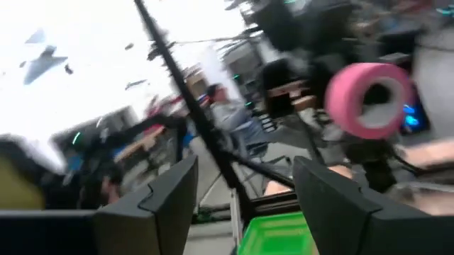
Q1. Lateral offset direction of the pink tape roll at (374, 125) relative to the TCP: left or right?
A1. Right.

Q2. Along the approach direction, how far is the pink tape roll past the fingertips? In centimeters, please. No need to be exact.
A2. 8 centimeters.

